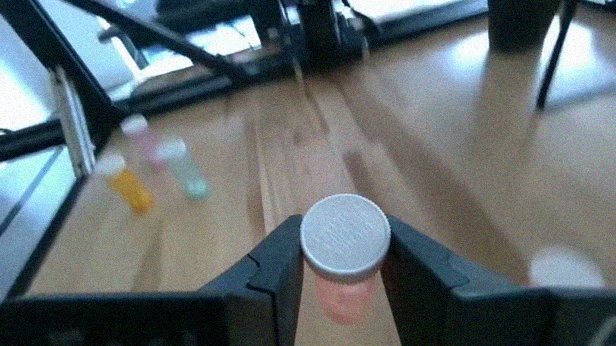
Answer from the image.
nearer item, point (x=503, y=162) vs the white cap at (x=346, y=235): The white cap at (x=346, y=235)
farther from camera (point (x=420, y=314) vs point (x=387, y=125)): Point (x=387, y=125)
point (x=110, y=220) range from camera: 336mm
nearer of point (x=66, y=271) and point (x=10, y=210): Point (x=66, y=271)
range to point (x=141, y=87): 557mm
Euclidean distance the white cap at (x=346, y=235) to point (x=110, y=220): 340mm
